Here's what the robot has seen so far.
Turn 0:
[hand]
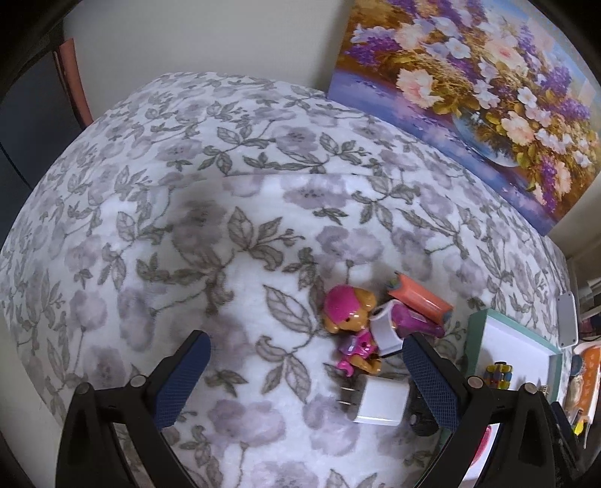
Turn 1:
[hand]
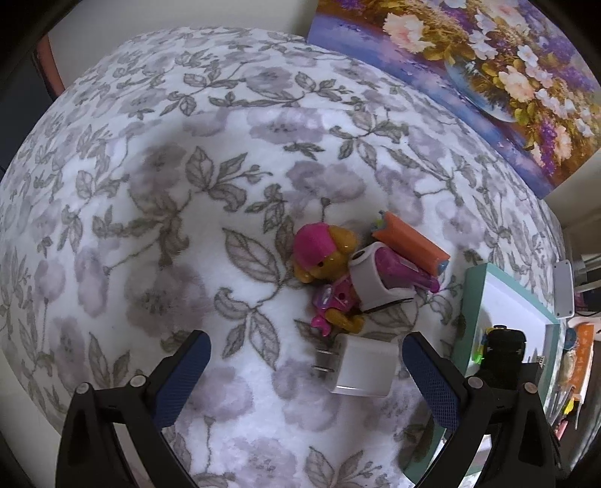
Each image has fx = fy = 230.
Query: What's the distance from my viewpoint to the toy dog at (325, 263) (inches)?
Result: 5.6
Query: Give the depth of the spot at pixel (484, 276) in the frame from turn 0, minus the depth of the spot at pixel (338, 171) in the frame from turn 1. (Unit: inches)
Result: 1.6
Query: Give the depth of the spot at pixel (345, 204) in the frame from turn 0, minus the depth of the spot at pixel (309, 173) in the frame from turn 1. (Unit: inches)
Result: 2.4
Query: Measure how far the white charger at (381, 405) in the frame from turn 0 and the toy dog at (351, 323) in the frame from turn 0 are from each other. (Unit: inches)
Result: 2.9
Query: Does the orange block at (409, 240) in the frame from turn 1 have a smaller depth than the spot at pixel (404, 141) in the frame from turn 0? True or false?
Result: true
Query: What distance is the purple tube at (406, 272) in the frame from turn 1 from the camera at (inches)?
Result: 5.9
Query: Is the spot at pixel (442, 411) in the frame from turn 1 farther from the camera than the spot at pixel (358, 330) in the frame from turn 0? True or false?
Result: false
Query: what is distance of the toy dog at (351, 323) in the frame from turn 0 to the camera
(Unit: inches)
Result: 6.8
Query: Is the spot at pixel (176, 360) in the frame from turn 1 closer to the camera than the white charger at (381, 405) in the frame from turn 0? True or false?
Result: true
